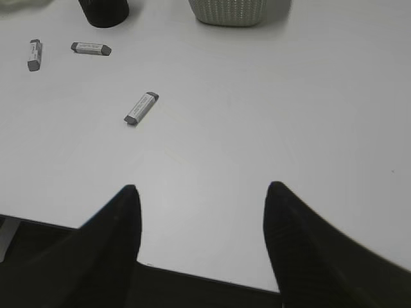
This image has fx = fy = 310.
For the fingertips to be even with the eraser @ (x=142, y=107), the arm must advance 33.0 cm.
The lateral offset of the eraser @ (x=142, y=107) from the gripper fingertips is 8.1 cm to the left.
